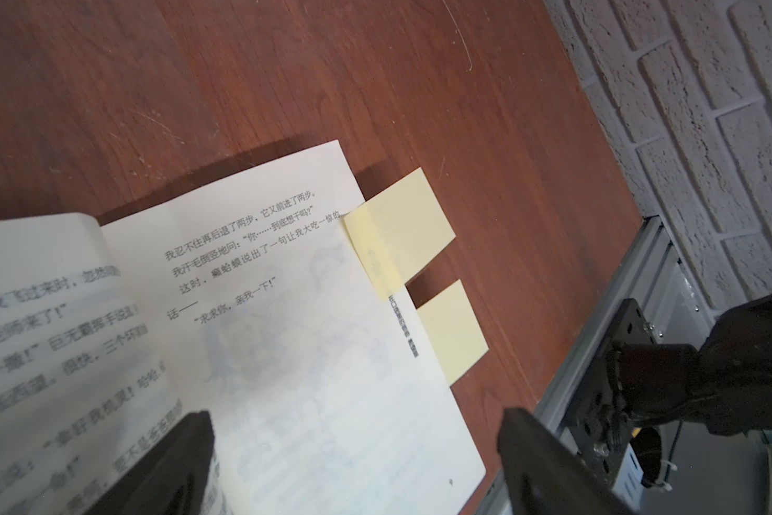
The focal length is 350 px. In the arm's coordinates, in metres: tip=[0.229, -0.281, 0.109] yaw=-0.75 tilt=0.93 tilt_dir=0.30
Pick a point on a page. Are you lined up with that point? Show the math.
Page: at (305, 361)
Spot straight below the gripper: (254, 380)
Offset right in the picture ≈ 0.025 m
Offset up in the picture ≈ 0.007 m
Picture right, in the arm's axes = (cos(yaw), sin(yaw)) = (cos(-0.75), sin(-0.75)) = (0.732, -0.682)
Picture up, in the arm's axes = (-sin(yaw), cos(yaw)) = (0.682, 0.732)
Move = offset right × picture right + offset up × picture up = 0.025 × (0.732, -0.682) + 0.007 × (0.682, 0.732) = (0.023, -0.012) m
New position = tip + move = (0.229, -0.281) + (0.023, -0.012) = (0.252, -0.293) m
Length of the move = √(0.023² + (-0.012)²) = 0.026 m
Lined up (within 0.02 m)? 0.026 ≥ 0.02, so no
